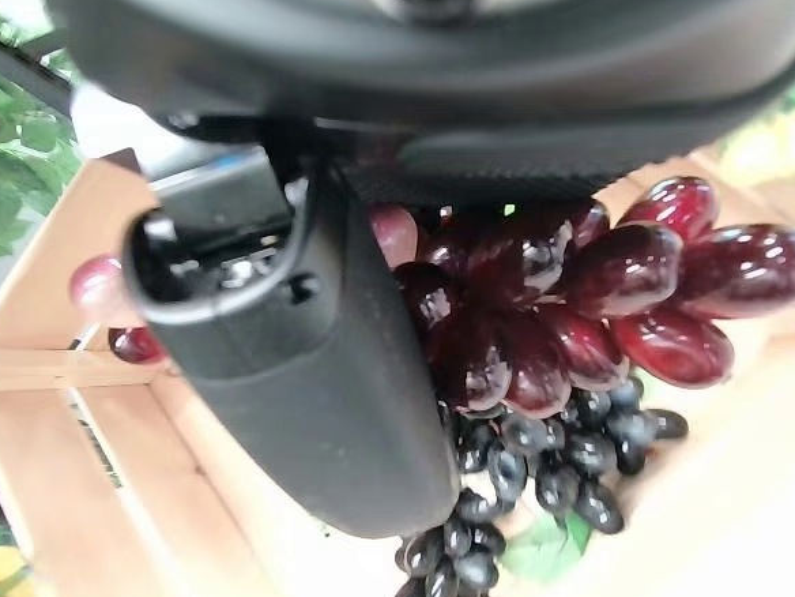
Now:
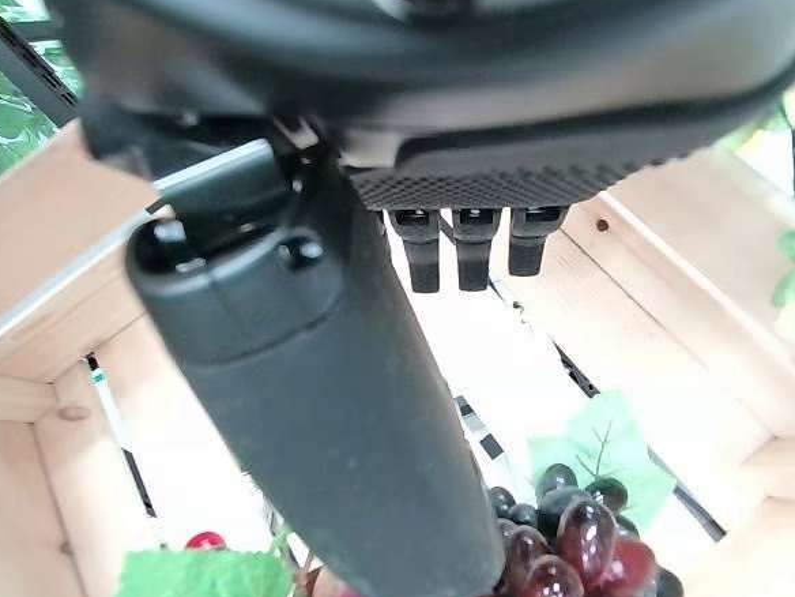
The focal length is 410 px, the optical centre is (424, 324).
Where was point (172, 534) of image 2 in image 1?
hidden
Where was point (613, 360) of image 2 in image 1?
hidden
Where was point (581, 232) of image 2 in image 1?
hidden
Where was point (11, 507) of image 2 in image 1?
[151, 447]
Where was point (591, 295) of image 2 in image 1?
hidden
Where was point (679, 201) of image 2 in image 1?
hidden
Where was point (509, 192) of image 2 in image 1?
on the gripper
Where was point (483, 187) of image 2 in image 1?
on the gripper
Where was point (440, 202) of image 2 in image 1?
on the gripper
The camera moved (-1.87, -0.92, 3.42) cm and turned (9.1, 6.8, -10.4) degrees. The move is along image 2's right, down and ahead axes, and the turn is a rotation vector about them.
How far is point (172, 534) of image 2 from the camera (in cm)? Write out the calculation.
In image 1: hidden, so can't triangulate
Depth by eye ≈ 23.7 cm
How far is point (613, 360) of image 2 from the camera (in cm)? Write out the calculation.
In image 1: hidden, so can't triangulate
Depth by eye ≈ 23.4 cm
